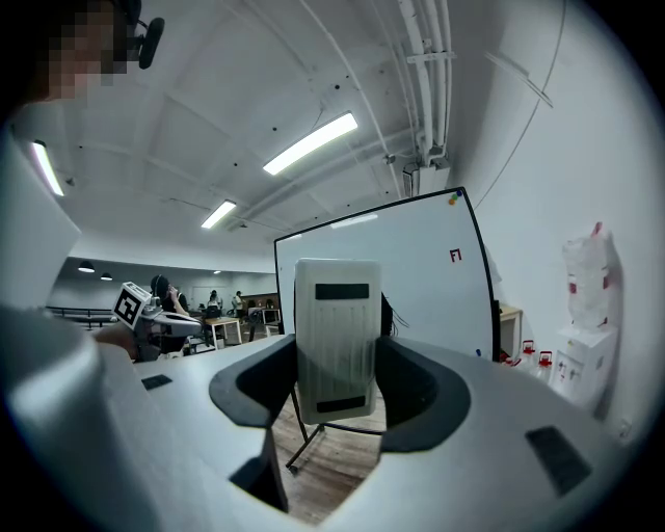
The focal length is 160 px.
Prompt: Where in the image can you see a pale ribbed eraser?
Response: (336, 321)

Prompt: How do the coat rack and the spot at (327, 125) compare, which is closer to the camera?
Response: I can't find the coat rack in this picture.

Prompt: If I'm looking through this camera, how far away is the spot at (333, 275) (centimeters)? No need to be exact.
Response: about 10 cm

